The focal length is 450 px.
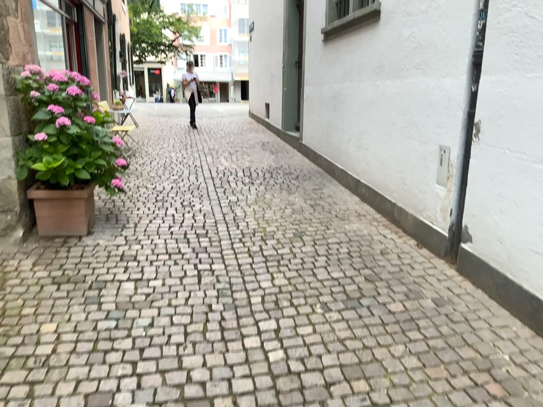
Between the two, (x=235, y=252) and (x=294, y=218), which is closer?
(x=235, y=252)

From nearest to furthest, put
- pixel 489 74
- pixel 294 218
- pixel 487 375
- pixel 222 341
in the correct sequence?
pixel 487 375 → pixel 222 341 → pixel 489 74 → pixel 294 218

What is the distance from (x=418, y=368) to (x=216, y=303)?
122cm

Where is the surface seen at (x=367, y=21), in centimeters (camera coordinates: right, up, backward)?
(101, 184, -454)

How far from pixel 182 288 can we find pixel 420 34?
263cm

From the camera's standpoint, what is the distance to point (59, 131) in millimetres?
3383

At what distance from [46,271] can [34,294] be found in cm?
34

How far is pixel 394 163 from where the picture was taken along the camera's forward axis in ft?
13.3

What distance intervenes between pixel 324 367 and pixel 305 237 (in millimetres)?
1695

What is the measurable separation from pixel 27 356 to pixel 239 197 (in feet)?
9.77

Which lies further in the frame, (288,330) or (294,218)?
(294,218)

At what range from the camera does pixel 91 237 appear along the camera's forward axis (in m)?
3.70

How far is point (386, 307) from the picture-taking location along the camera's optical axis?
105 inches

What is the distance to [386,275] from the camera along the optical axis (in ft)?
10.1

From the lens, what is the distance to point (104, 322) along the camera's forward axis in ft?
8.25

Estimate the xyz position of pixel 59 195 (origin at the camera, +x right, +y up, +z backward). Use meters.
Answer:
(-1.67, 0.07, -3.61)

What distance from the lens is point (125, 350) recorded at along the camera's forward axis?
2277 mm

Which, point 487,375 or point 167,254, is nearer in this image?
point 487,375

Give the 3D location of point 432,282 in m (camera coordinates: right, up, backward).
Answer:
(1.09, -0.52, -2.96)

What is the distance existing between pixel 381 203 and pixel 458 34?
5.67ft

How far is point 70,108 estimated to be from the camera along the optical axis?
371cm

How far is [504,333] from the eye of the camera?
7.82 ft

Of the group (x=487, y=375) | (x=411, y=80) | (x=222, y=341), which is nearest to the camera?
(x=487, y=375)
